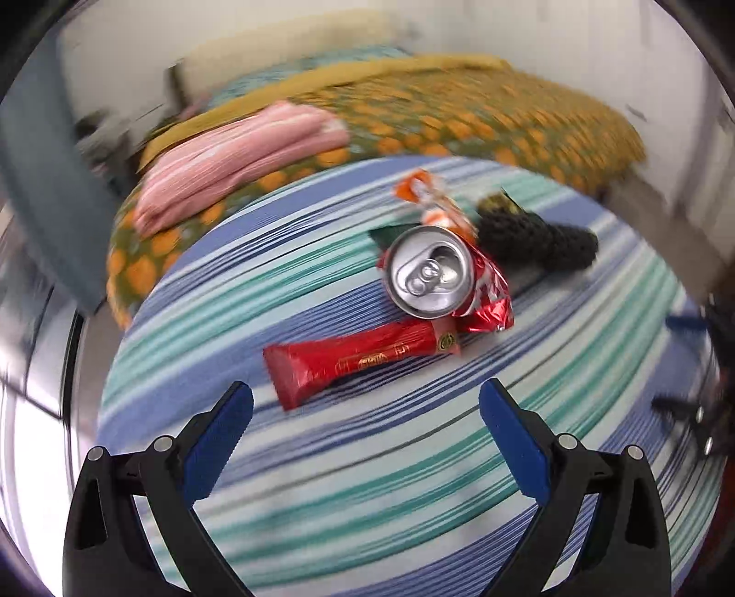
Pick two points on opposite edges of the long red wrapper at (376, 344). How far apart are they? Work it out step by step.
True size ~ 12.1 cm
Edges: (272, 380), (453, 319)
Apparent size = sqrt((453 - 272)**2 + (380 - 319)**2) = 191 px
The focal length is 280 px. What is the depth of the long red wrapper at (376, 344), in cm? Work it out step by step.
Depth = focal length * true size / apparent size = 280 * 12.1 / 191 = 17.7 cm
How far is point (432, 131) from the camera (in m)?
0.393
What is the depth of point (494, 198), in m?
0.231
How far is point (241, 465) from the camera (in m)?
0.149
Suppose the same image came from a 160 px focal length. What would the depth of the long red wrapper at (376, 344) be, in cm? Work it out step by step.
Depth = focal length * true size / apparent size = 160 * 12.1 / 191 = 10.1 cm
